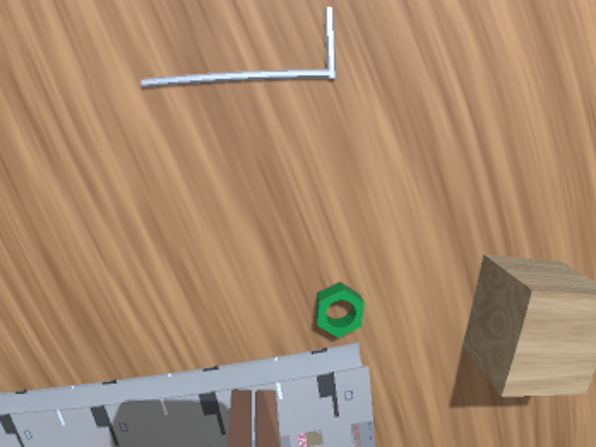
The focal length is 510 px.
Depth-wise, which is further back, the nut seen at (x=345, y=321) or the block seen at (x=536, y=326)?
The nut.
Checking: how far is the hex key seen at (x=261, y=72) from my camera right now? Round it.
Approx. 19 centimetres.
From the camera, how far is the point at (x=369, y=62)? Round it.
Approx. 20 centimetres.
